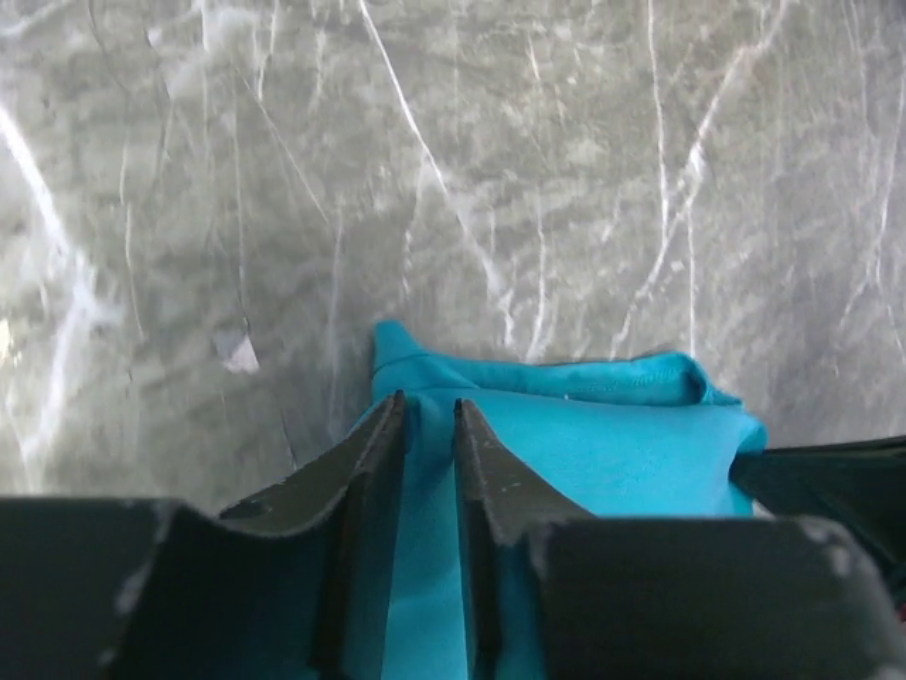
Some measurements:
Question: Along the approach direction, how far is the cloth near <637, 438> past the fingertips? Measure in centimetres.
Answer: about 3.8 centimetres

Question: The cloth near <637, 438>, left or right of the fingertips, and how much? Measure in centimetres.
Answer: 8.5 centimetres to the right

